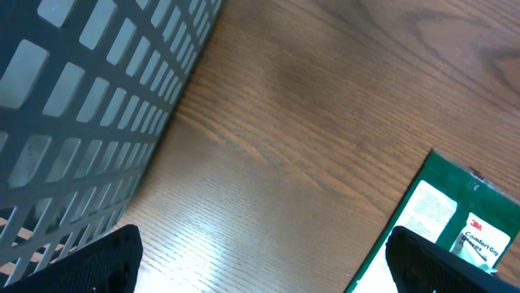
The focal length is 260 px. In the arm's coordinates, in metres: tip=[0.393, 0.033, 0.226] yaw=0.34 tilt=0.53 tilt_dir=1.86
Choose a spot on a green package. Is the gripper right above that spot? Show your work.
Green package: pixel (453, 208)
Going straight down, the gripper lands at: (254, 188)
Error right in the picture ≈ 0.244 m
Error up in the picture ≈ -0.021 m
Picture right, in the arm's axes = (cos(yaw), sin(yaw)) = (cos(0.34), sin(0.34)) = (0.943, 0.333)
Picture up, in the arm's axes = (-sin(yaw), cos(yaw)) = (-0.333, 0.943)
Move = error right × picture right + error up × picture up = 0.244 × (0.943, 0.333) + (-0.021) × (-0.333, 0.943) = (0.237, 0.061) m
New position = tip + move = (0.393, 0.033) + (0.237, 0.061) = (0.630, 0.094) m
Length of the move = √(0.237² + 0.061²) = 0.245 m
Lined up (within 0.02 m)? 0.245 ≥ 0.02, so no
